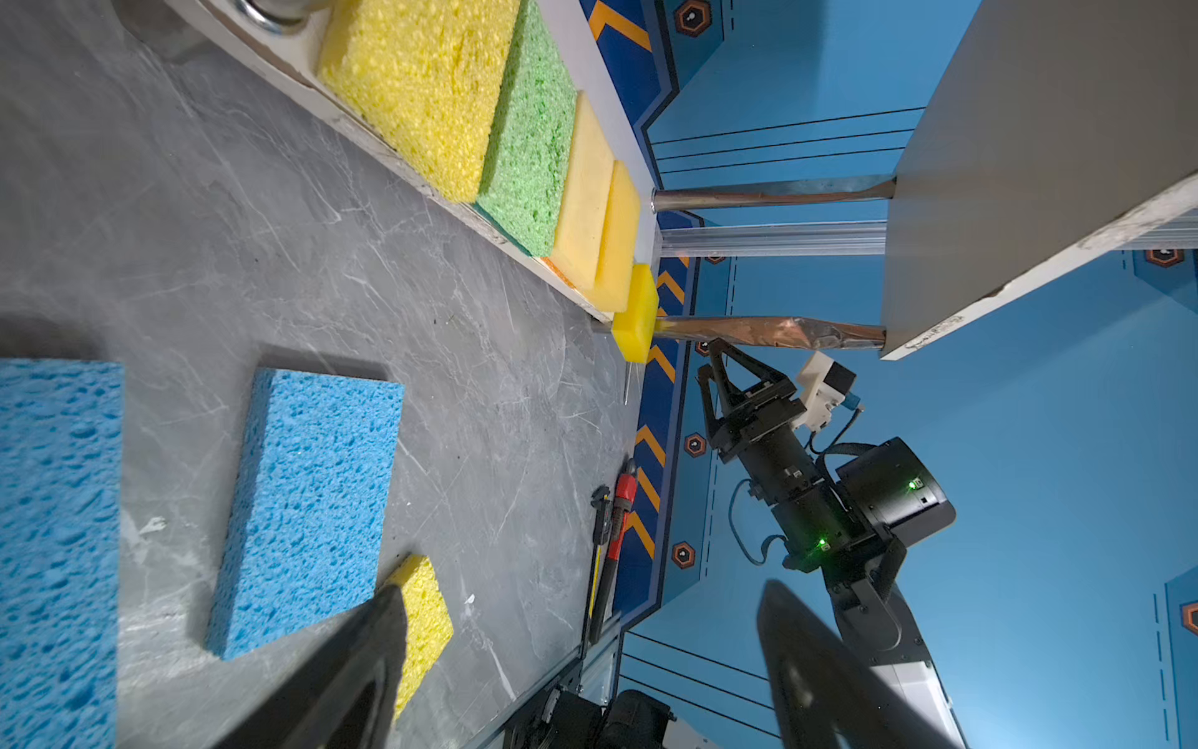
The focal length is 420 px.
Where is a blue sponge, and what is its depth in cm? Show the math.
Location: (322, 422)
Edges: (232, 507), (381, 534)
Size in pixels = √((381 − 232)² + (534 − 507)²) = 151 px
True size ≈ 7.6 cm
Distance from the camera = focal length × true size / size in pixels = 420 × 7.6 / 151 = 21.1 cm
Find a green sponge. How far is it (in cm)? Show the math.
Location: (534, 113)
Edges: (512, 237), (551, 36)
Size in pixels = √((551 − 512)² + (237 − 36)²) = 205 px
True size ≈ 11.9 cm
Distance from the camera = focal length × true size / size in pixels = 420 × 11.9 / 205 = 24.4 cm
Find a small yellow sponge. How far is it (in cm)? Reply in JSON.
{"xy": [430, 628], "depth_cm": 29.8}
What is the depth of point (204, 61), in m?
0.17
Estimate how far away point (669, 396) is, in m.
0.88
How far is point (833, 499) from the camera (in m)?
0.38
